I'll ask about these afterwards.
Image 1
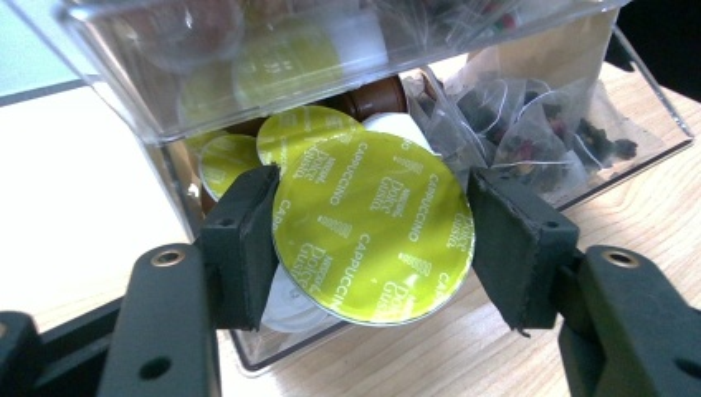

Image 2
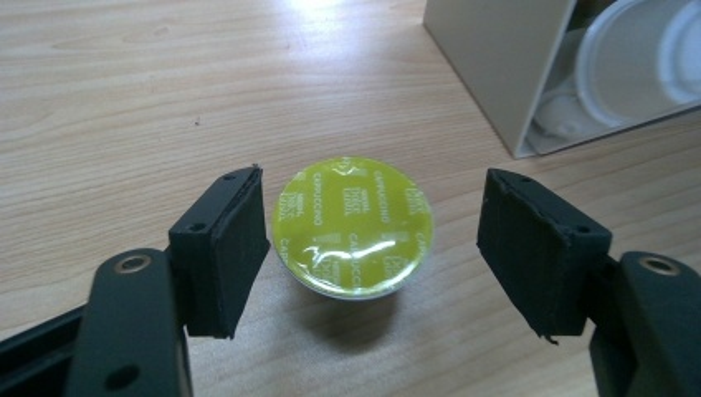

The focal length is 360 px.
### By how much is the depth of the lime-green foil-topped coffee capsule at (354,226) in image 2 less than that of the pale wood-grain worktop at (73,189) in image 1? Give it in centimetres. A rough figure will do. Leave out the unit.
17

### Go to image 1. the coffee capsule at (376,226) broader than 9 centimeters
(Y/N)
N.

